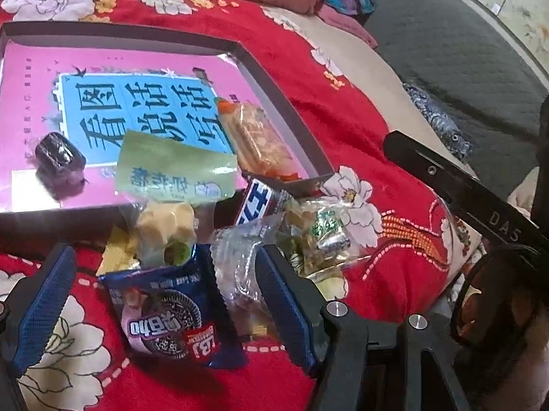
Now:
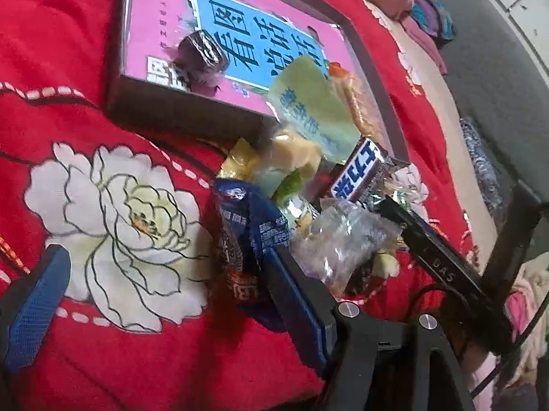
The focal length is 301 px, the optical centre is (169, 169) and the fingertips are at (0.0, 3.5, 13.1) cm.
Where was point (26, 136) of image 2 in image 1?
out of view
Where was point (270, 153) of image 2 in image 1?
[140, 234]
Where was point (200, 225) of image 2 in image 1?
[84, 323]
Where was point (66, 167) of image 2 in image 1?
out of view
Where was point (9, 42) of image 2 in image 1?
out of view
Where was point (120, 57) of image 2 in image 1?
out of view
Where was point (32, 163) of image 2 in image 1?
out of view
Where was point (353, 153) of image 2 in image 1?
[242, 200]
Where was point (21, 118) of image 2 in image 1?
out of view
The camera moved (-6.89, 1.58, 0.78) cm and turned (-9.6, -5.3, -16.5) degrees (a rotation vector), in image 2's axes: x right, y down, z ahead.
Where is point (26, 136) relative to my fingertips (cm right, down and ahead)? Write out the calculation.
In image 1: out of view, so can't triangulate
Estimated depth: about 12.3 cm
Right of the camera: about -6.4 cm
Down from the camera: about -1.5 cm
From the fingertips = (right, down, depth) - fingertips = (-6.4, -1.5, 12.3) - (0.0, 3.5, 13.1) = (-6.4, -5.0, -0.8) cm
Between the fingers? no
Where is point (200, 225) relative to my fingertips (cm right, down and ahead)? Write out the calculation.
In image 1: (84, 323)
Lens distortion: too large to triangulate
Estimated depth: about 15.2 cm
Right of the camera = (x - centre x) * depth / focal length = (200 - 169) * 15.2 / 301 = 1.6 cm
Down from the camera = (y - centre y) * depth / focal length = (225 - 169) * 15.2 / 301 = 2.8 cm
From the fingertips = (right, down, depth) - fingertips = (1.6, 2.8, 15.2) - (0.0, 3.5, 13.1) = (1.6, -0.7, 2.1) cm
Between the fingers? no
